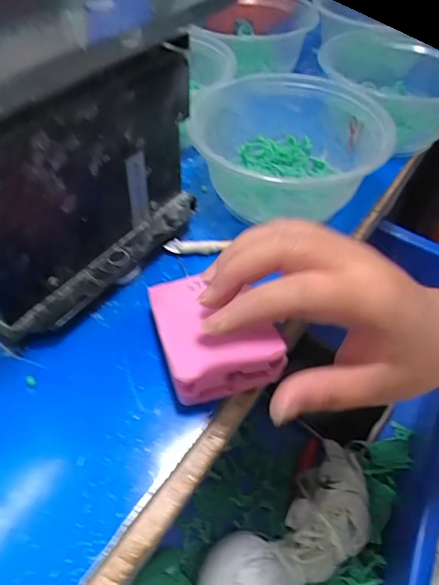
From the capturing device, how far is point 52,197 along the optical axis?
0.223 m

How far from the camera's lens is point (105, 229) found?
0.279 metres

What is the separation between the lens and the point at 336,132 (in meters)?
0.354

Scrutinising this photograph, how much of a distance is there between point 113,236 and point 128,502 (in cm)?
15.6

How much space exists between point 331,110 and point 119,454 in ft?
0.945

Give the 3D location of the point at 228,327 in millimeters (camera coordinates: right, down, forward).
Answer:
(4, 15, 195)

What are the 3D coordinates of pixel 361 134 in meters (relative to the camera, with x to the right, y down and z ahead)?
(0.104, -0.116, 0.335)

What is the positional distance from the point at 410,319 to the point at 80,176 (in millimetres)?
172

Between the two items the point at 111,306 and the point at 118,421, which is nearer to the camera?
the point at 118,421

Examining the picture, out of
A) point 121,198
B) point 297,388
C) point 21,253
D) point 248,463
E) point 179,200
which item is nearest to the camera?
point 297,388

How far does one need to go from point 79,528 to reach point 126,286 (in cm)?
13.8

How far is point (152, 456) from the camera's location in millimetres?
219

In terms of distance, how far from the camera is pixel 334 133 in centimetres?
35.4

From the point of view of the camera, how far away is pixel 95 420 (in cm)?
23.0

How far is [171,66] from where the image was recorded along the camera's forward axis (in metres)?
0.253

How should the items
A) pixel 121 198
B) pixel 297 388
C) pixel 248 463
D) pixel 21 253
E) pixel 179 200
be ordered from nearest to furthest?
pixel 297 388
pixel 21 253
pixel 121 198
pixel 179 200
pixel 248 463

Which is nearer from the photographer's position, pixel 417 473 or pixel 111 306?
pixel 111 306

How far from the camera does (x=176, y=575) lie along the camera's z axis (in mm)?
297

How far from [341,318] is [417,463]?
8.93 inches

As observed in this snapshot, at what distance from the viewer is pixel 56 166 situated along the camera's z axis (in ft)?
0.702

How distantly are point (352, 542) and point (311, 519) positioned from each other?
2.9cm

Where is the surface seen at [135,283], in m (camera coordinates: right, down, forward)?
(-0.053, -0.006, 0.289)
